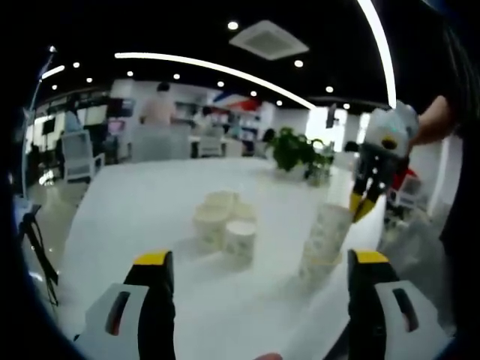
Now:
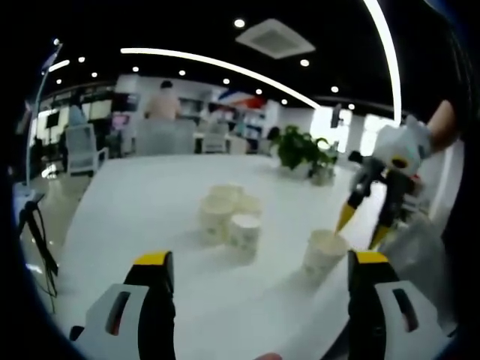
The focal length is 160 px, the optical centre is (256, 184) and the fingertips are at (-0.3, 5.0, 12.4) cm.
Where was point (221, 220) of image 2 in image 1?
[217, 227]
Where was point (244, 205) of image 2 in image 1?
[239, 213]
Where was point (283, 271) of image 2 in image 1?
[279, 277]
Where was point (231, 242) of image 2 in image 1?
[227, 250]
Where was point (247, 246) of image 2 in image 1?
[243, 253]
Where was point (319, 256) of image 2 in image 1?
[314, 259]
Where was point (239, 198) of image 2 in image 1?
[234, 205]
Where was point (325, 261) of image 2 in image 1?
[320, 266]
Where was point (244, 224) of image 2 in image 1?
[240, 231]
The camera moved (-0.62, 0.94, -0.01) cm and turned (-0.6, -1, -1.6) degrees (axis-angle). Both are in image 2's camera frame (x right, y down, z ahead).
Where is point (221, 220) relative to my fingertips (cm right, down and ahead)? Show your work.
Match in image 1: (217, 227)
Lens distortion: small
Corrected for the turn = (217, 227) rotated by (0.6, 1, 1.6) degrees = (219, 224)
Parallax in y = 224 − 220 = 4 px, too small to triangulate
Depth by eye ≈ 28.6 cm
Right of the camera ≈ -6.4 cm
Down from the camera ≈ 6.6 cm
Offset = (right, down, depth) − fingertips = (-6.4, 6.6, 28.6) − (-0.3, 5.0, 12.4) = (-6.1, 1.6, 16.2) cm
Between the fingers? no
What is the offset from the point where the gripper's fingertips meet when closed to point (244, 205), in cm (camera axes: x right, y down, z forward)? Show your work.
Match in image 1: (239, 213)
Lens distortion: small
Corrected for the turn = (239, 213) rotated by (0.6, 1, 1.6) degrees = (241, 211)
Parallax in y = 211 − 205 = 6 px, too small to triangulate
Depth by eye ≈ 32.0 cm
Right of the camera ≈ -2.4 cm
Down from the camera ≈ 4.4 cm
Offset = (right, down, depth) − fingertips = (-2.4, 4.4, 32.0) − (-0.3, 5.0, 12.4) = (-2.1, -0.6, 19.6) cm
Between the fingers? no
